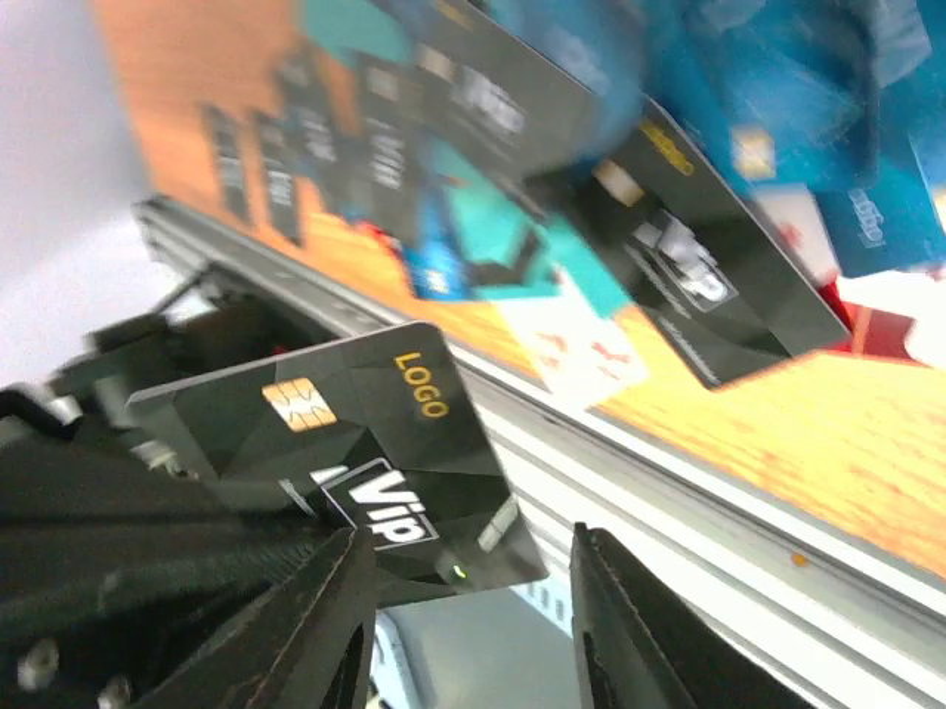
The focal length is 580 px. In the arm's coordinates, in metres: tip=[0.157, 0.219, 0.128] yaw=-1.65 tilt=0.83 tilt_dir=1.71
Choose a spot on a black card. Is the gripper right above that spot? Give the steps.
Black card: pixel (222, 126)
Going straight down, the gripper lands at: (787, 300)
Offset right in the picture ≈ -0.394 m
Offset up in the picture ≈ -0.021 m (measured parallel to the ground, though from here the point appears above the landing spot)
Picture right, in the arm's axes = (cos(yaw), sin(yaw)) = (cos(-1.65), sin(-1.65)) = (-0.079, -0.997)
Picture up, in the arm's axes = (-sin(yaw), cos(yaw)) = (0.997, -0.079)
Move = offset right * picture right + offset up * picture up = -0.394 * (-0.079, -0.997) + (-0.021) * (0.997, -0.079) = (0.010, 0.394) m
Target = tip + move = (0.157, 0.219) + (0.010, 0.394) = (0.167, 0.613) m
Distance to move = sqrt(0.010^2 + 0.394^2) = 0.394 m
Lined up (within 0.02 m)? 0.394 >= 0.02, so no
